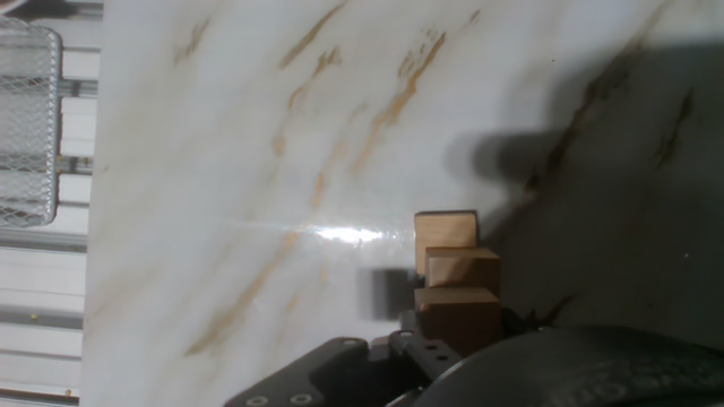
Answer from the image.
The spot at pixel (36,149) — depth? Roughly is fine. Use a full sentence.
The camera depth at the spot at pixel (36,149) is 300 millimetres.

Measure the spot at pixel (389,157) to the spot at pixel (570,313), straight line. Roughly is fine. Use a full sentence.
Measured point to point, the spot at pixel (389,157) and the spot at pixel (570,313) are 129 millimetres apart.

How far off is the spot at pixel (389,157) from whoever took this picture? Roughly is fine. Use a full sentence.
Looking through the camera, the spot at pixel (389,157) is about 284 millimetres away.

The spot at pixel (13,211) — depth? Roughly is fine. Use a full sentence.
The distance from the camera to the spot at pixel (13,211) comes out to 302 millimetres.

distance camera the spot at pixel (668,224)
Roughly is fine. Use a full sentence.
The camera sees the spot at pixel (668,224) at a depth of 272 millimetres.

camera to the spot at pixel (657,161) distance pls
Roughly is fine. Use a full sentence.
The spot at pixel (657,161) is at a depth of 272 millimetres.

